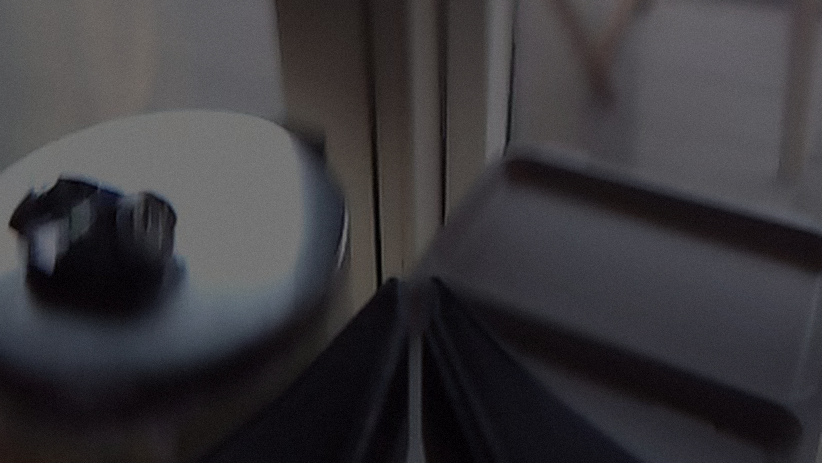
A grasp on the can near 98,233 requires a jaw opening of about 118 millimetres.
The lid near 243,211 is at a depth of 720 millimetres.
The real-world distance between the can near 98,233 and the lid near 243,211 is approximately 120 millimetres.
